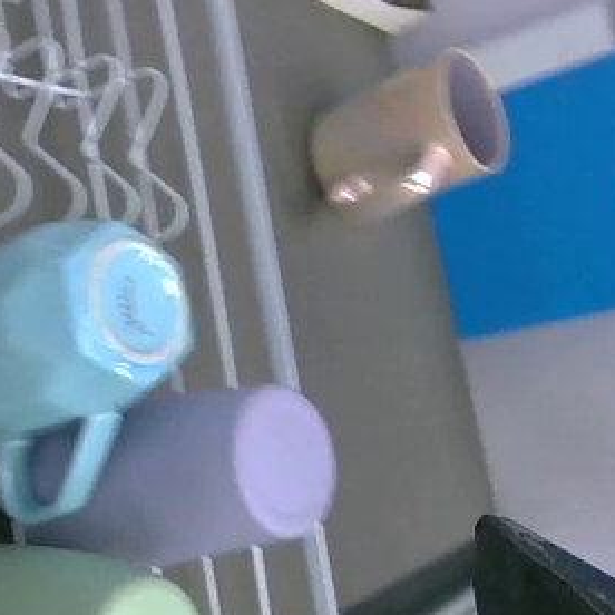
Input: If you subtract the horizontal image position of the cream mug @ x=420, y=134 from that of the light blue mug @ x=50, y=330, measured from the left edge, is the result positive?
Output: no
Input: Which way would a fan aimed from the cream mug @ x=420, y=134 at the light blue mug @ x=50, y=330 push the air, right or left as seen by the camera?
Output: left
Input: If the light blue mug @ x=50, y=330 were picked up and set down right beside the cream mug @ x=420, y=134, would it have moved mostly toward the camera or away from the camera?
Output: away from the camera
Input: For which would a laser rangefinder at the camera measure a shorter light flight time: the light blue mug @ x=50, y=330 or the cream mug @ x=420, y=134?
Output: the light blue mug
